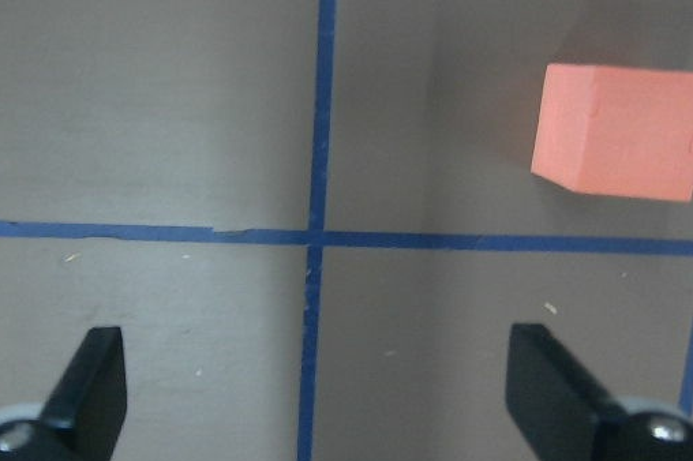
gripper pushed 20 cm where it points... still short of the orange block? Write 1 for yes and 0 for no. 0
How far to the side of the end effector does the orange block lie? Right: 15.9 cm.
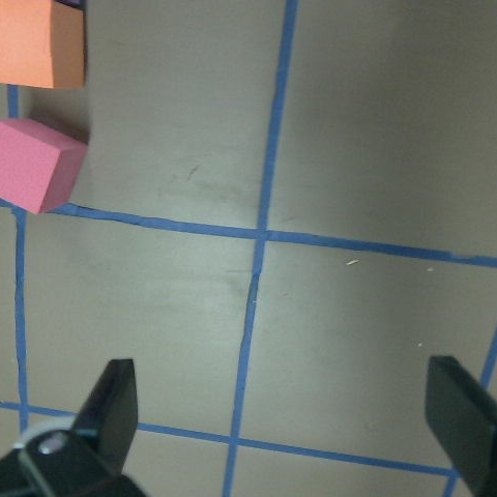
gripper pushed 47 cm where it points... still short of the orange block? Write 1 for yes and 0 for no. 0
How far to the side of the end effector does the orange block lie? Left: 17.5 cm.
